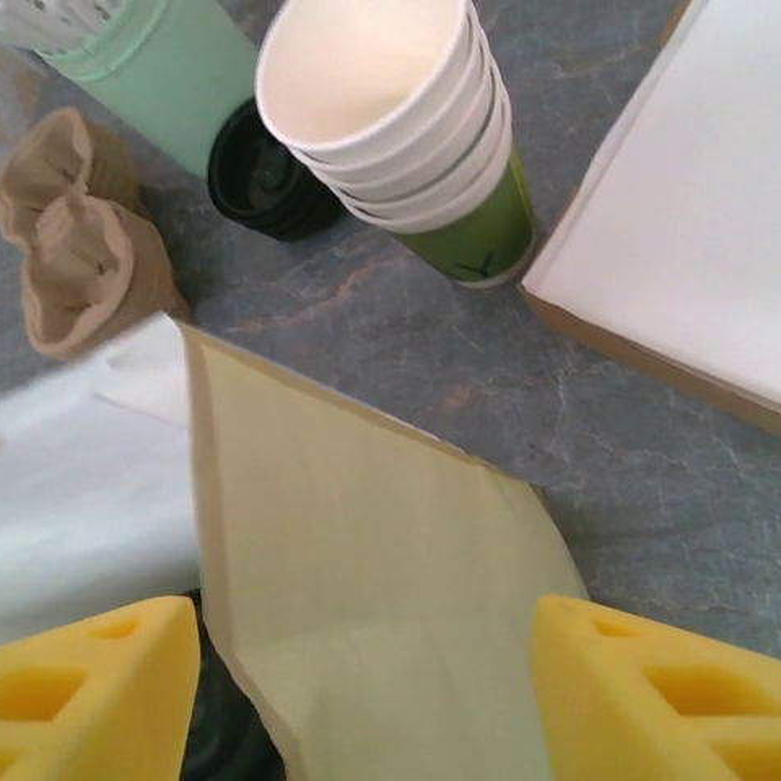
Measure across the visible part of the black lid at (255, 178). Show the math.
True size ≈ 9.2 cm
Edge pixels: (218, 134), (305, 237)
Apparent size = √((305 − 218)² + (237 − 134)²) = 135 px
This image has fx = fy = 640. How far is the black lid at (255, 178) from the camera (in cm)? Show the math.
Distance = focal length × true size ÷ apparent size = 640 × 9.2 ÷ 135 = 43.6 cm
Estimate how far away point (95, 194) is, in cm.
46.1
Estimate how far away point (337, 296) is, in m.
0.43
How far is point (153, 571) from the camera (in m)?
0.26
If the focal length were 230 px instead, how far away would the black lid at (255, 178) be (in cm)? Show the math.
Distance = focal length × true size ÷ apparent size = 230 × 9.2 ÷ 135 = 15.7 cm
